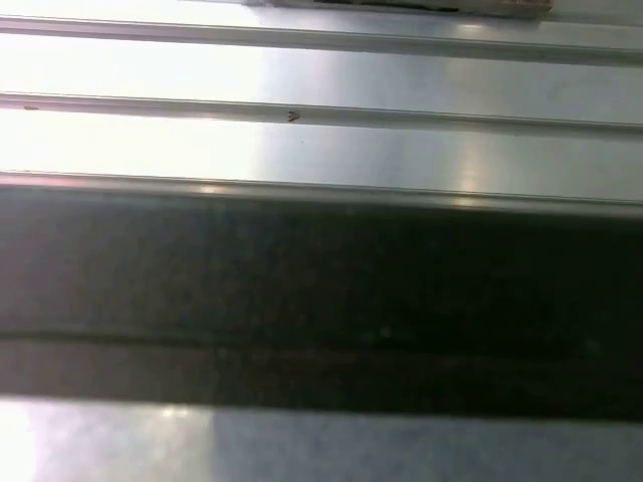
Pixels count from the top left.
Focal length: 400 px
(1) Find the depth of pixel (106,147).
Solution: 195mm
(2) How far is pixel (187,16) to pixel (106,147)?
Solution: 78mm
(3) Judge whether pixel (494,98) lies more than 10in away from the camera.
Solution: no
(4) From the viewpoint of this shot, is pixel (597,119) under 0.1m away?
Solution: no
